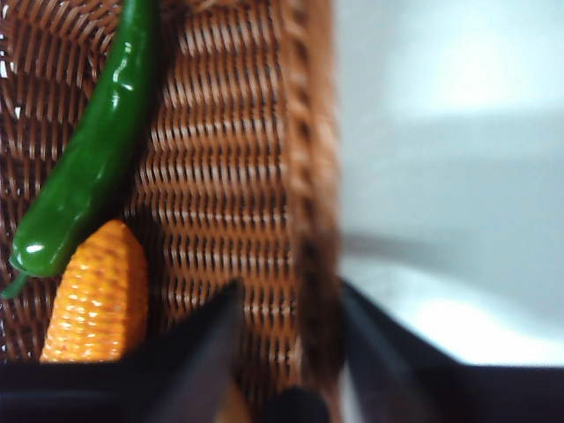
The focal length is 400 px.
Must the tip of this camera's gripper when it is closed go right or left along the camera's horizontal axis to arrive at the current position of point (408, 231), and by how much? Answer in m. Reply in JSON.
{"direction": "right", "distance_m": 0.050}

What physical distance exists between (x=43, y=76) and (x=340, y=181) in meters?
0.168

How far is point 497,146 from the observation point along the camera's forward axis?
0.151 m

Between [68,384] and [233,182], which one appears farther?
[233,182]

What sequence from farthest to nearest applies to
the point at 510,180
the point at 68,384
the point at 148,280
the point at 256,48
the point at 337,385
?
1. the point at 148,280
2. the point at 256,48
3. the point at 510,180
4. the point at 337,385
5. the point at 68,384

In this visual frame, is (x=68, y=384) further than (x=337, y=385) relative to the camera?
No

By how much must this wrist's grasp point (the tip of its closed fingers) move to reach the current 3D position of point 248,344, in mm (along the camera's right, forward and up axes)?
(-20, 65, -34)

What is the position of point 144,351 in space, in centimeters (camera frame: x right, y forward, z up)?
(-3.1, 8.4, -3.0)

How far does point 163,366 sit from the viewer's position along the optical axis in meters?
0.071

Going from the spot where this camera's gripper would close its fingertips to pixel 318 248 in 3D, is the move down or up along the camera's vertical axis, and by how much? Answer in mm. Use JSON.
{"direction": "up", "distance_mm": 18}

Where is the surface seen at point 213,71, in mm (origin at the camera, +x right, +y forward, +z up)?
(-36, 189, 66)

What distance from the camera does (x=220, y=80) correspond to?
18.8 centimetres

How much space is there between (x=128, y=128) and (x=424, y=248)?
0.491ft

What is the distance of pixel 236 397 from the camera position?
180mm

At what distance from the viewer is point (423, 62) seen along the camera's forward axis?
0.527 feet

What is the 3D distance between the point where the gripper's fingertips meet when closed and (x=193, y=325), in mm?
37

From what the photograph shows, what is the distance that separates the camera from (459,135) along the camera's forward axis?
157 millimetres

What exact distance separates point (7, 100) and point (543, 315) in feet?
0.864

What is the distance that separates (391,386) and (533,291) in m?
0.099

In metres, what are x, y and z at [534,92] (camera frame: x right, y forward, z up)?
(0.089, 0.144, 0.043)

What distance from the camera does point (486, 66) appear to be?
15.1cm

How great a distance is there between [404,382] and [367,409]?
0.088ft

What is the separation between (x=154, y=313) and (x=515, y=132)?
187mm

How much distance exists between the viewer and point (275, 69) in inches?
6.91

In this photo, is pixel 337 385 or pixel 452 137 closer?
pixel 337 385

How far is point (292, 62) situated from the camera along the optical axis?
113mm

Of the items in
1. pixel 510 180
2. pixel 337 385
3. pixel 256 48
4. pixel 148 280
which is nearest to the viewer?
pixel 337 385
